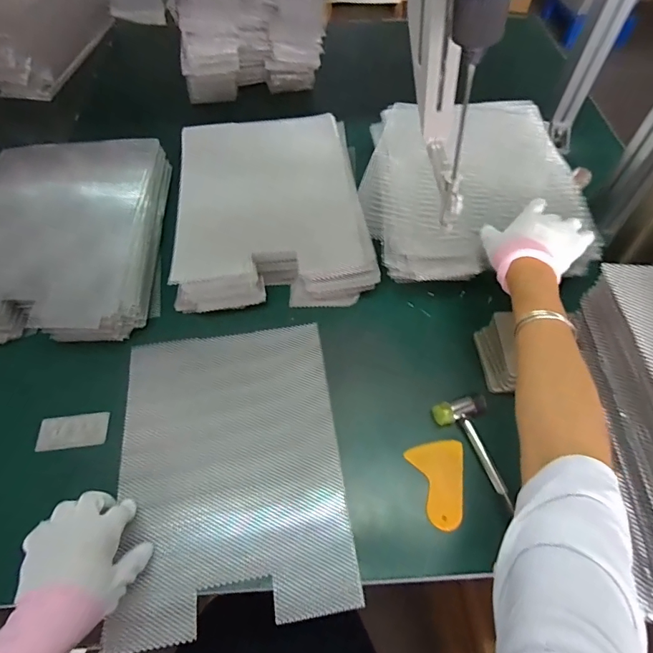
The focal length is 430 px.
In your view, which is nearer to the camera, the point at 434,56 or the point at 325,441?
the point at 434,56

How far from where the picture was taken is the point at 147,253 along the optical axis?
1.984 feet

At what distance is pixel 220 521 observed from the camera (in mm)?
474

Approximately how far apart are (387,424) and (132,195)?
500mm

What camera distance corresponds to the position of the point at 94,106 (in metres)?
0.875

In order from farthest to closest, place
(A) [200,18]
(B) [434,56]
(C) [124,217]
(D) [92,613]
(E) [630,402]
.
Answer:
1. (A) [200,18]
2. (C) [124,217]
3. (E) [630,402]
4. (D) [92,613]
5. (B) [434,56]

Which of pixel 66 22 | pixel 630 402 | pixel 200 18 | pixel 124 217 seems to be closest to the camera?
pixel 630 402

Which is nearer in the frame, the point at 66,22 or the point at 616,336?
the point at 616,336

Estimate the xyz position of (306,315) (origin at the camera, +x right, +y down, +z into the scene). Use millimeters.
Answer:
(-28, -15, 605)

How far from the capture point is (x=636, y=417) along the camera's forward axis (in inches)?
17.16

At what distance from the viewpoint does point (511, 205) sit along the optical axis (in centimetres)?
58.7

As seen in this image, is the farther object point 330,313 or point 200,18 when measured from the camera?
point 200,18

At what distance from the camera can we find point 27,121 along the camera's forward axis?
1.147 meters

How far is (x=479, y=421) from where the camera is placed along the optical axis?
52.1 cm

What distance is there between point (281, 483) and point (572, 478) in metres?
0.299

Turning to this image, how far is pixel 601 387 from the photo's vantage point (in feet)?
1.595

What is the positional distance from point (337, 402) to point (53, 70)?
0.947 metres

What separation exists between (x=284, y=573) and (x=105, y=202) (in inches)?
21.63

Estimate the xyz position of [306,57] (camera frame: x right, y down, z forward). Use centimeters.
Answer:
(-3.9, -53.3, 85.0)

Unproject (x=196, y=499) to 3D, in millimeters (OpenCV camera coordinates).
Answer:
(-144, 192, 487)

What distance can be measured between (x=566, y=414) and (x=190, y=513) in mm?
389

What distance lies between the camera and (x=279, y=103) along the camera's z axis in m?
0.921

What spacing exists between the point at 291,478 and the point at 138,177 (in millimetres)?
506
